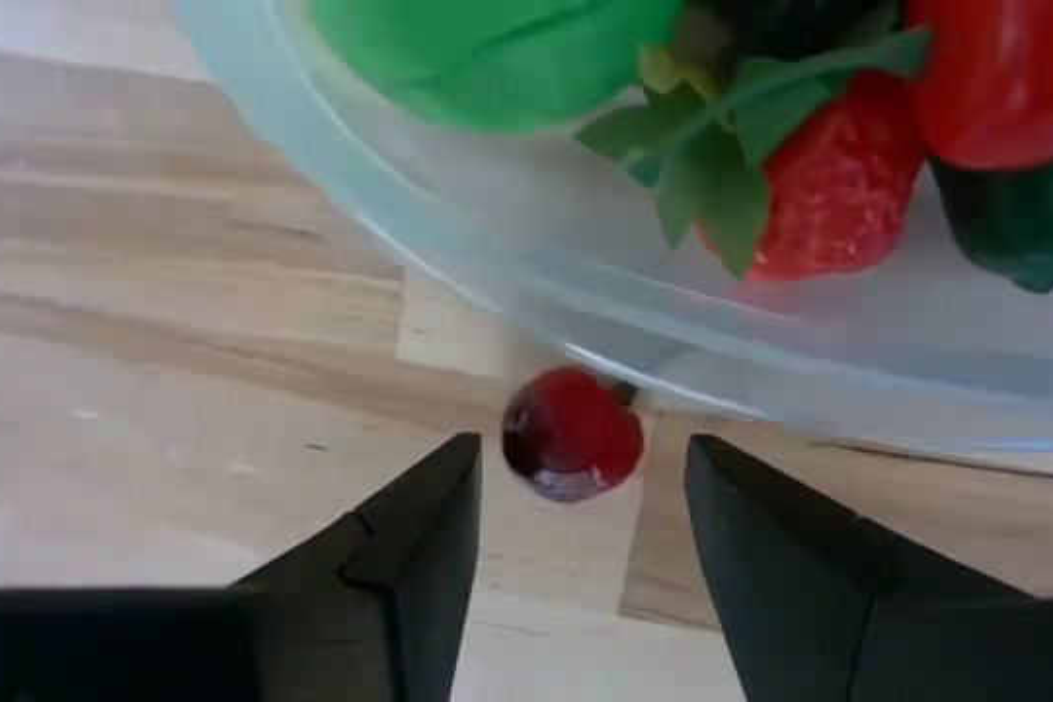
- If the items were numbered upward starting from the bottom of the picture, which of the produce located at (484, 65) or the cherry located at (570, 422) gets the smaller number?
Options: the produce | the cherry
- the cherry
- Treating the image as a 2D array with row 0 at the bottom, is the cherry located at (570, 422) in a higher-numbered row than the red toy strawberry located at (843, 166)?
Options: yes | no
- no
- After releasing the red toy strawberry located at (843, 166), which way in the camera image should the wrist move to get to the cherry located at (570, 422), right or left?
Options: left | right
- left
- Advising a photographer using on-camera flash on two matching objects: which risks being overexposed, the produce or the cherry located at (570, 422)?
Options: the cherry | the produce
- the produce
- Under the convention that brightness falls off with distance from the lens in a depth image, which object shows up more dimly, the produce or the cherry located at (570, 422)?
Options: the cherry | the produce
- the cherry
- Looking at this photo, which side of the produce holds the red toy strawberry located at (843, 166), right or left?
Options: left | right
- right
